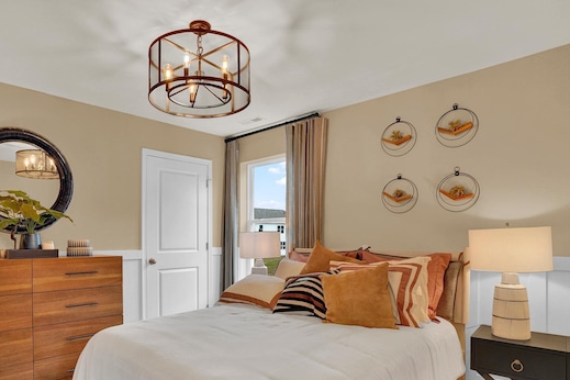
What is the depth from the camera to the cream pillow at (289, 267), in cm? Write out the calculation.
Edge pixels: (278, 264), (300, 273)
Physical size across the line of sight ≈ 19.8 cm
Apparent size = √((300 - 278)² + (273 - 264)²) = 24 px
Focal length ≈ 370 px
Distance from the camera = focal length × physical size / apparent size = 370 × 19.8 / 24 = 305.2 cm
